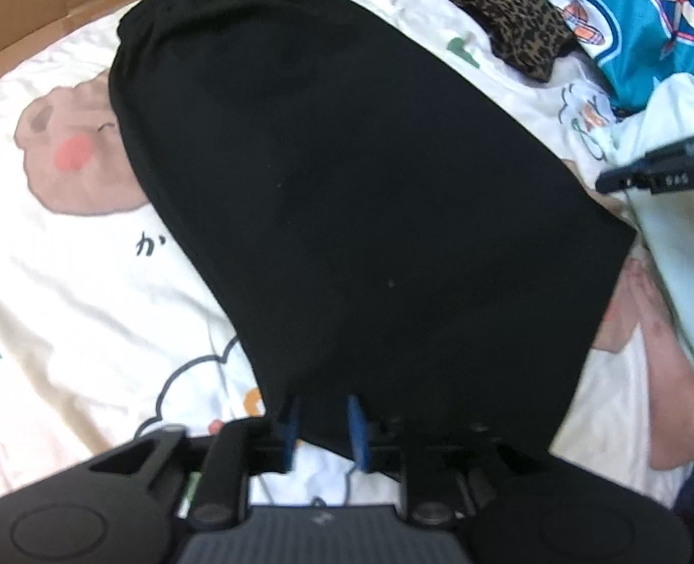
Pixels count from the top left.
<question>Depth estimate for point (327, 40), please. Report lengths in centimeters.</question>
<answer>30.6 cm.</answer>
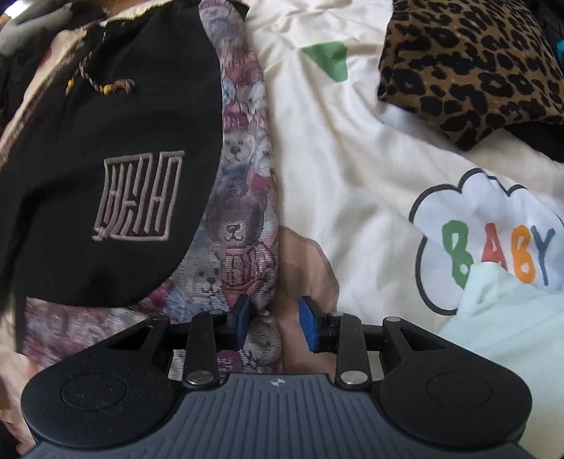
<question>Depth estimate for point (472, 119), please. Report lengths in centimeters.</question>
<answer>13.7 cm.</answer>
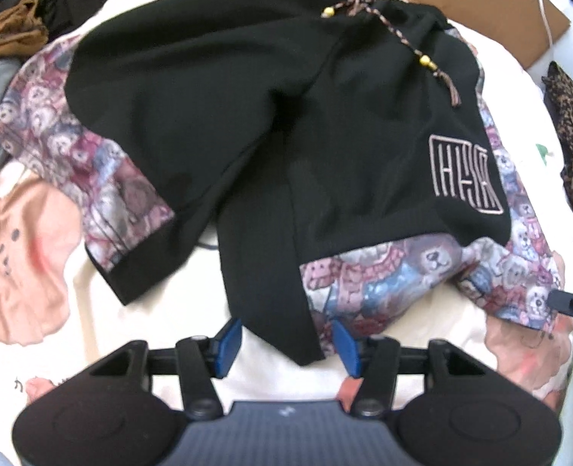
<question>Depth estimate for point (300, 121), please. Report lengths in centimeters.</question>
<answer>26.7 cm.</answer>
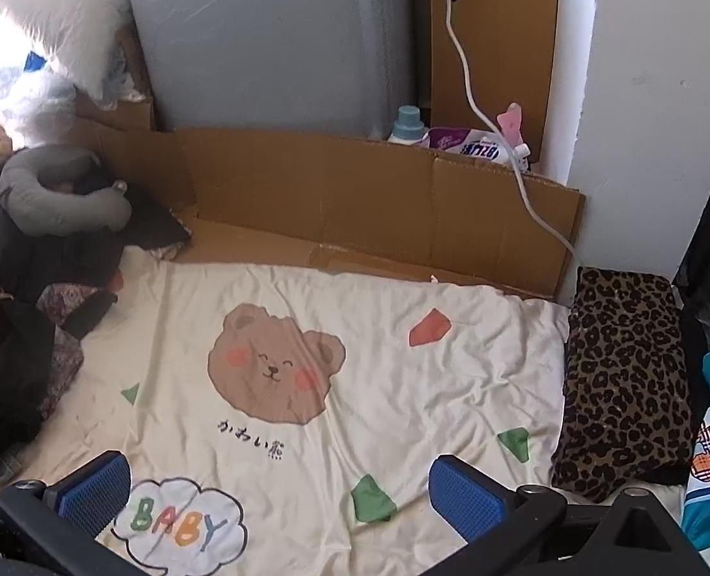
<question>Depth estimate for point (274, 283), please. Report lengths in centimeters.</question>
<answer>82.1 cm.</answer>
